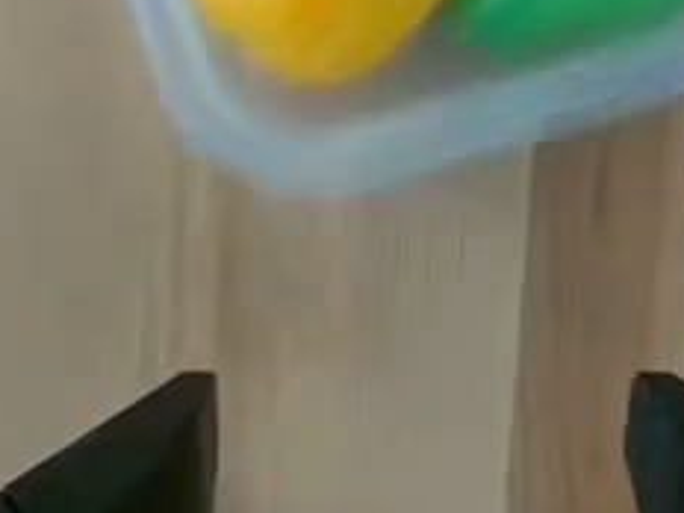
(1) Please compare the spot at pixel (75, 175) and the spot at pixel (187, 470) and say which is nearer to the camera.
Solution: the spot at pixel (187, 470)
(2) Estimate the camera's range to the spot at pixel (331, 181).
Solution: approximately 8.7 in
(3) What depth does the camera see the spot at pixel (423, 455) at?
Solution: approximately 9.0 in
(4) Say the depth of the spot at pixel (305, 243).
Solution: approximately 8.6 in
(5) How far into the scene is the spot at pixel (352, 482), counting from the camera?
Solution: approximately 8.9 in
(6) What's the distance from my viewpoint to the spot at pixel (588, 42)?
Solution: approximately 8.4 in
